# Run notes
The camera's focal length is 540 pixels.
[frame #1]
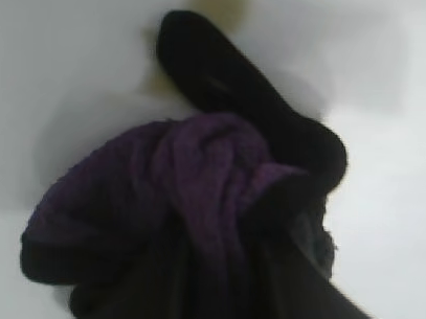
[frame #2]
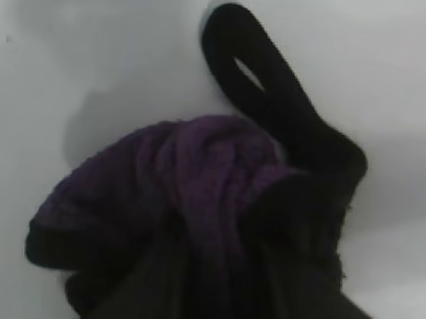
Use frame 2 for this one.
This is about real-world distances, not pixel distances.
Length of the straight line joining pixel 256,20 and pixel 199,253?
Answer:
7.2 centimetres.
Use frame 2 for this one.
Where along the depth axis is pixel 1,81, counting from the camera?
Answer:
15.4 centimetres.
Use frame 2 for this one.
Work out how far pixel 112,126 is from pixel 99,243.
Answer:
3.8 centimetres.
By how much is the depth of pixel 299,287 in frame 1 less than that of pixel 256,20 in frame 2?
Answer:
5.6 centimetres.
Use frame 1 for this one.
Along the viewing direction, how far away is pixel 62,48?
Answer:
13.4 centimetres.
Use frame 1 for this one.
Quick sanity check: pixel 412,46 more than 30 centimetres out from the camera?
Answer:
Nope.
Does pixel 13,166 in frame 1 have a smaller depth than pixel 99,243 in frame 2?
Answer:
Nope.
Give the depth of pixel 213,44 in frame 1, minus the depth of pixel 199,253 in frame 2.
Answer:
3.3 centimetres.
